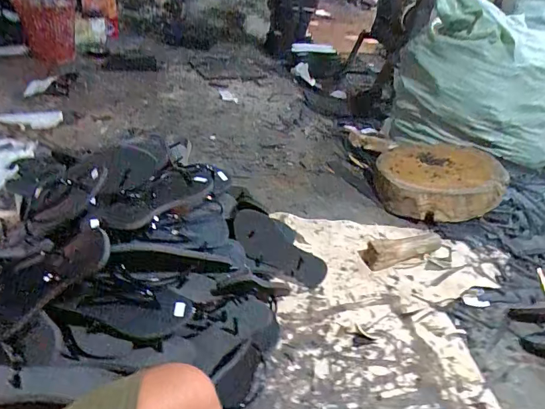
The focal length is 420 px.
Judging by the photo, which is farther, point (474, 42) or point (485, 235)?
point (474, 42)

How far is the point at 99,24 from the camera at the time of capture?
1673 millimetres

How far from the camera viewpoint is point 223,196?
2.914 feet

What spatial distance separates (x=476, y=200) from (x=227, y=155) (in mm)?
796

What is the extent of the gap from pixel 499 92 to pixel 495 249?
0.512 meters

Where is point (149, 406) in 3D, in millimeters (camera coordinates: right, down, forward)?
(-123, 201, 418)

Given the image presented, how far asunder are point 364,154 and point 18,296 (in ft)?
3.694

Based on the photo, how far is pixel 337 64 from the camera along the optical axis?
221.0 cm

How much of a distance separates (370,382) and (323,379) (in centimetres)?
8.7

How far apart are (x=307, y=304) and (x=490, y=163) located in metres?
0.813

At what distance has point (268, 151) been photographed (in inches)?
56.16

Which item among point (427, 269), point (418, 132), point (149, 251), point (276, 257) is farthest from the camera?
point (418, 132)

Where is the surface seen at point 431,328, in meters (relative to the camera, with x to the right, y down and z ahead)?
(0.325, 0.255, 0.855)

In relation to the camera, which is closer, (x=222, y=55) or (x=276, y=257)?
(x=276, y=257)

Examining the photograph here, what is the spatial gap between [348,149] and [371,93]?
0.610 meters

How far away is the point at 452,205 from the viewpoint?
1156 mm

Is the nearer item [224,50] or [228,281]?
[228,281]

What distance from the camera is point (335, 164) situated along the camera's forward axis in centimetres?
141.8

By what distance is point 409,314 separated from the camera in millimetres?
886

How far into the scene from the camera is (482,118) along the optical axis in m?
1.324

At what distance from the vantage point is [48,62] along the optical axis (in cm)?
151.2

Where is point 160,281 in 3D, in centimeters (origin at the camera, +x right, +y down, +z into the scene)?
(-17.5, 12.0, 65.3)

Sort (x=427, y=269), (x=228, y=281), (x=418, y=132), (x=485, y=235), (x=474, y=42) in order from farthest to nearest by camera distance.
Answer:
1. (x=418, y=132)
2. (x=474, y=42)
3. (x=485, y=235)
4. (x=427, y=269)
5. (x=228, y=281)
